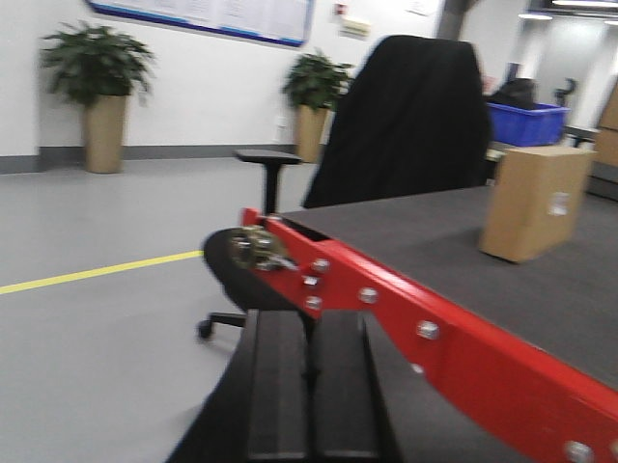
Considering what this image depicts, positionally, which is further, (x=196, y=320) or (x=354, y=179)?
(x=196, y=320)

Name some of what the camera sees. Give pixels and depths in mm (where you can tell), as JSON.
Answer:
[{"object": "blue bin", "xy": [526, 123]}, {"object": "package", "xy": [536, 203], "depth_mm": 620}, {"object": "dark grey tabletop", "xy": [435, 241], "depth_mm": 688}]

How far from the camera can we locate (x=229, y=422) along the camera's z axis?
78 mm

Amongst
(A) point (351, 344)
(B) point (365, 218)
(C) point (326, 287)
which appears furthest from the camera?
(B) point (365, 218)

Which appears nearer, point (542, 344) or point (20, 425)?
point (542, 344)

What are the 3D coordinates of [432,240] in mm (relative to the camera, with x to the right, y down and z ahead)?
(175, 36, 691)

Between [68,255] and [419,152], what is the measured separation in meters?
1.679

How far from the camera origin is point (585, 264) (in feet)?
2.197

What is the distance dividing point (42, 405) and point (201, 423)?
1553 mm

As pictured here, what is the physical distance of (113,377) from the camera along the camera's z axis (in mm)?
1491

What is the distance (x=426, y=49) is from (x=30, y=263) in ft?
5.970

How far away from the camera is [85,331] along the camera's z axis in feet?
5.514

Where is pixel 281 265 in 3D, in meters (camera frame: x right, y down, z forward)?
(-0.039, 0.067, 0.636)

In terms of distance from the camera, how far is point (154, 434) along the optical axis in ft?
4.306

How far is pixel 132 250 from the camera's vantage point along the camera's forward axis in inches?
89.37

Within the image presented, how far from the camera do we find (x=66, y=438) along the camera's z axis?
4.141ft

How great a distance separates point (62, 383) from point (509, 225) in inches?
54.36

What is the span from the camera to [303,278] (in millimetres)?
619
